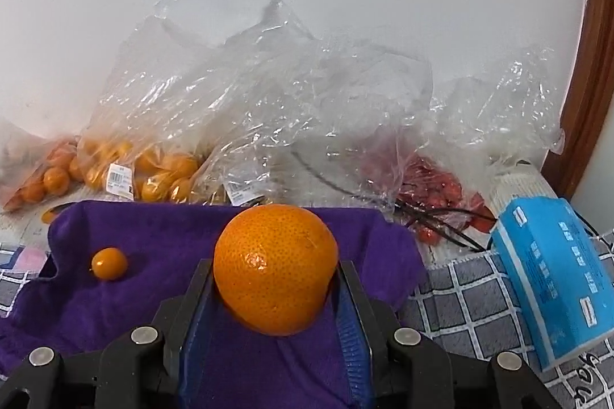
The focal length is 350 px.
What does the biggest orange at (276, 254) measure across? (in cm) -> Roughly 3.8 centimeters.
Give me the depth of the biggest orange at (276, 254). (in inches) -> 4.0 inches.
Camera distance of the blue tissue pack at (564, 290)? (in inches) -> 7.8 inches.
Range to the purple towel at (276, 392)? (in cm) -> Maybe 22.5 centimeters.
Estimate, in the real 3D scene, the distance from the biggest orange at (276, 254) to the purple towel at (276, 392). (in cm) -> They're about 18.3 centimeters apart.
